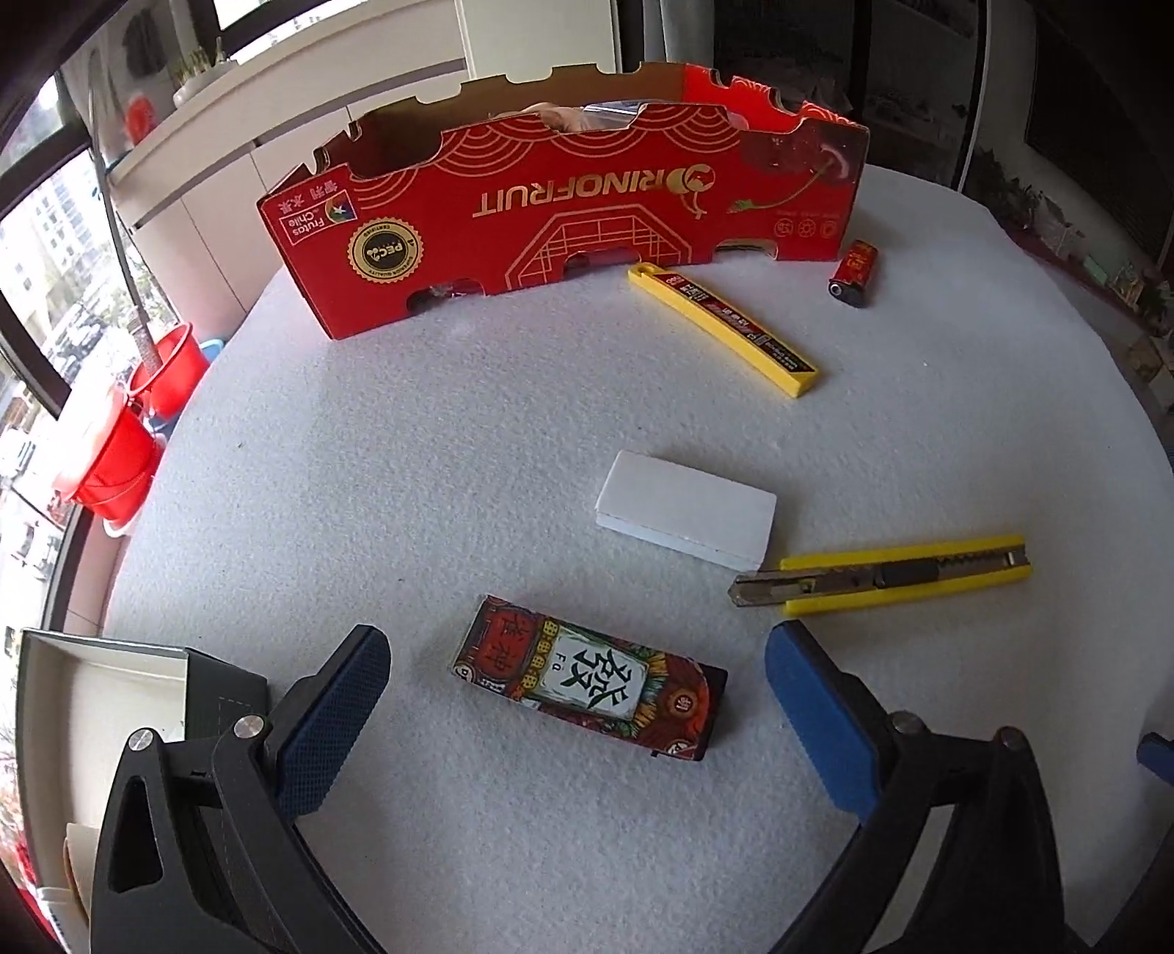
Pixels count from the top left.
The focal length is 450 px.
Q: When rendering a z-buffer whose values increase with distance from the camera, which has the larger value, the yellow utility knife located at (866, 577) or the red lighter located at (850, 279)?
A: the red lighter
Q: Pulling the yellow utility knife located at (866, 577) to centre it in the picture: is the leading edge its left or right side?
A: left
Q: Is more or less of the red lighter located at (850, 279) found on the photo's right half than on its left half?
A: more
